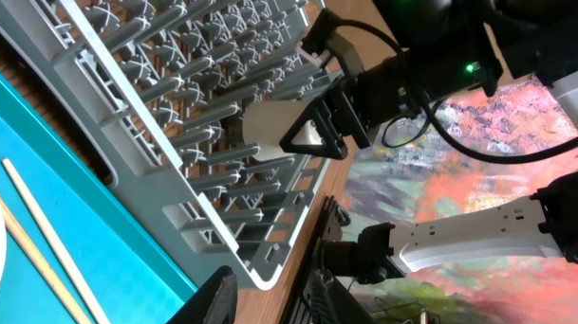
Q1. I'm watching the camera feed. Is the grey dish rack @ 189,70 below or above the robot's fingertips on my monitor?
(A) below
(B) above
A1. B

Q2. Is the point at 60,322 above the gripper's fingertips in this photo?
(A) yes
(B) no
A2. B

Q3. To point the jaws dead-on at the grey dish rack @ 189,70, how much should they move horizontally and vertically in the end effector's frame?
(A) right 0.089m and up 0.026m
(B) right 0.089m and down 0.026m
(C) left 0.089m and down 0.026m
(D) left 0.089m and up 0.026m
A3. D

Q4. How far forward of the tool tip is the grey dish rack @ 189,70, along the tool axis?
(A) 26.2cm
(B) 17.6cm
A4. A

